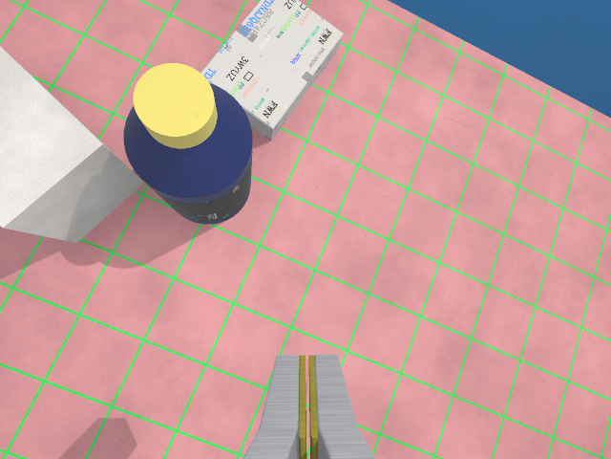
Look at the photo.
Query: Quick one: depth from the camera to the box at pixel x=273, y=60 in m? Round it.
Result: Roughly 0.26 m.
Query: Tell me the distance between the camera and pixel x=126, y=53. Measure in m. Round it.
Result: Approximately 0.26 m.
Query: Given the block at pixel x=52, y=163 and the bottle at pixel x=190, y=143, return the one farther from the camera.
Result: The block is further away.
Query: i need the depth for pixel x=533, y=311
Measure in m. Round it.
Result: I'd say 0.29 m.
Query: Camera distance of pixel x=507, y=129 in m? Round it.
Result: Somewhere near 0.31 m.
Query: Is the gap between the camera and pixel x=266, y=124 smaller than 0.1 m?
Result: no
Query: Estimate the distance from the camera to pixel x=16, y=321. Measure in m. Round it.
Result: 0.23 m.
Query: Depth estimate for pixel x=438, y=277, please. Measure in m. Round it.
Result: Roughly 0.28 m from the viewpoint.
